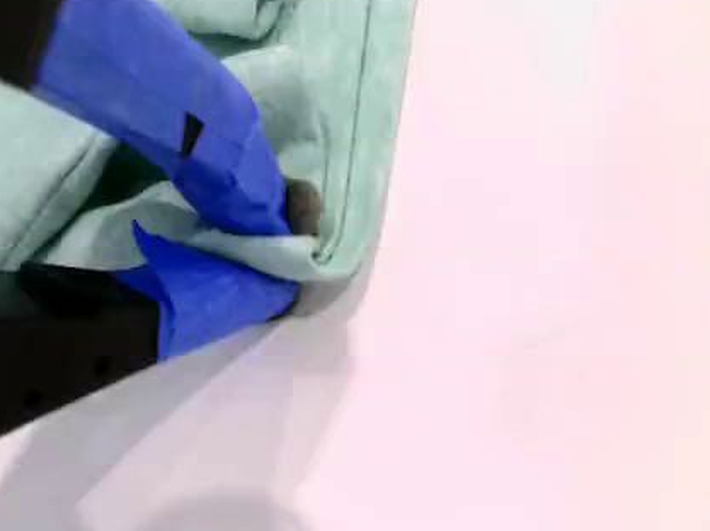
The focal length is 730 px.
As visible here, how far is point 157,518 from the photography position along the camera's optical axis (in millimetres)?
143

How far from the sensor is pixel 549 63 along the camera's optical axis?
0.142 metres

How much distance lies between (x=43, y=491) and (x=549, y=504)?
0.348ft

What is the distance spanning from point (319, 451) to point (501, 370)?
1.47 inches

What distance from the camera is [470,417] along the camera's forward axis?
0.124m

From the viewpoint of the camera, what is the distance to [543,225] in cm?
13.2

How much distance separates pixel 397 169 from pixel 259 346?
48 mm

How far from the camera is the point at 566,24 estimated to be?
144mm

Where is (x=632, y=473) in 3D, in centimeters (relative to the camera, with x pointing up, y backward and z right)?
(-3.6, -11.3, 4.3)

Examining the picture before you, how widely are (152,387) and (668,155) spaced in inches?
4.41

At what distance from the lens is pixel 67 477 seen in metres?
0.155

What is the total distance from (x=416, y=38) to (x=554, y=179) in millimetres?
47

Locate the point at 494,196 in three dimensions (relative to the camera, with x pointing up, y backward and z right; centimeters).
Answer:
(1.4, -13.8, 2.6)

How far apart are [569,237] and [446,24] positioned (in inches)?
2.29

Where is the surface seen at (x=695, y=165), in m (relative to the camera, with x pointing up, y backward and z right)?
(0.018, -0.125, 0.057)

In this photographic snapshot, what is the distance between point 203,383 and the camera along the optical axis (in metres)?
0.148

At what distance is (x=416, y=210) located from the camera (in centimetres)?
14.3

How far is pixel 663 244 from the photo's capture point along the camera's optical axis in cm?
12.3
